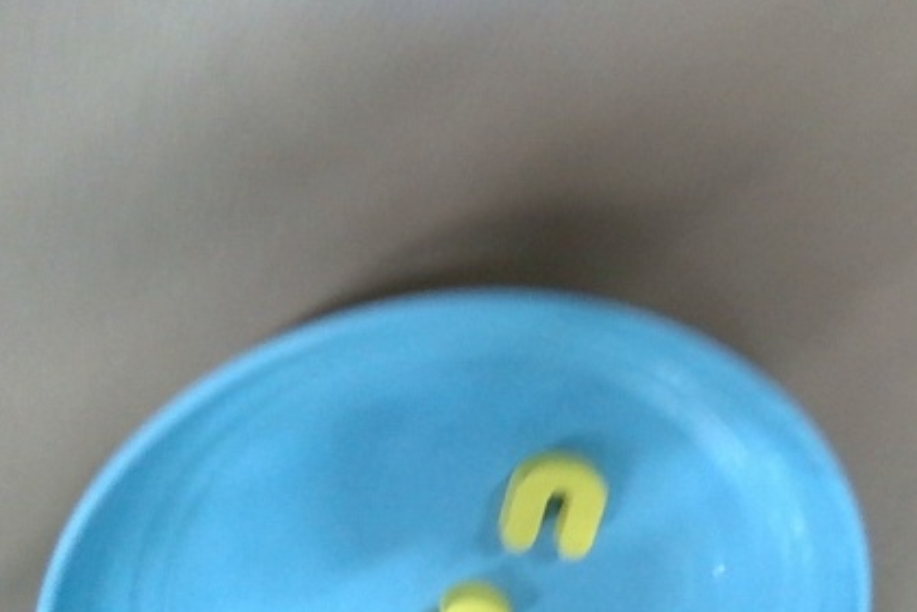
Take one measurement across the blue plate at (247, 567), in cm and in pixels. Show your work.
True span ≈ 17.8 cm
Edge pixels: (59, 544), (861, 530)
Span in the image = √((861 - 59)² + (544 - 530)²) = 802 px
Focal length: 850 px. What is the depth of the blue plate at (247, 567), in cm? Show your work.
Depth = focal length × true span / span in the image = 850 × 17.8 / 802 = 18.9 cm
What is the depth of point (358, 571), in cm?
21.1
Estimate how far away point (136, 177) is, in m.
0.172
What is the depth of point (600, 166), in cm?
18.8
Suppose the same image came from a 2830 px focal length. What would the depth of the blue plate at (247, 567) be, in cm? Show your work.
Depth = focal length × true span / span in the image = 2830 × 17.8 / 802 = 62.8 cm
